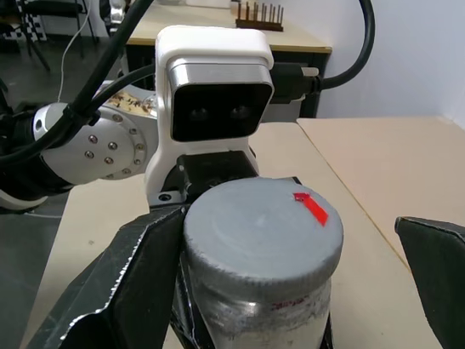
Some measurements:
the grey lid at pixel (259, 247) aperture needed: 2 inches
